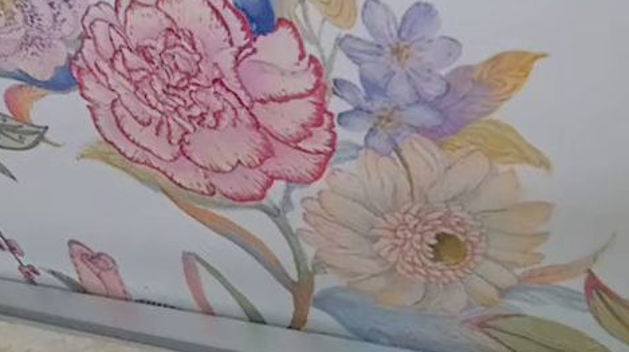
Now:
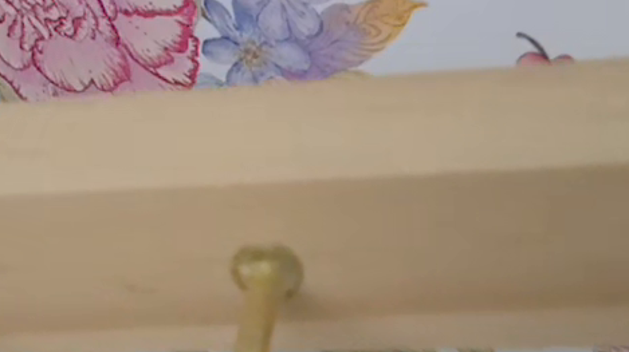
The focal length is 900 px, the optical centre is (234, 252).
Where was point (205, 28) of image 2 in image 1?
[338, 103]
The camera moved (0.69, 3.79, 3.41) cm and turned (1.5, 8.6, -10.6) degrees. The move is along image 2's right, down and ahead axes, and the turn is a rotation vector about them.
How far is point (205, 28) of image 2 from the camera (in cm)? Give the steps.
Same point in image 1: (338, 103)
Lens distortion: small, but non-square pixels can throw off triangulation
Depth: about 35.7 cm
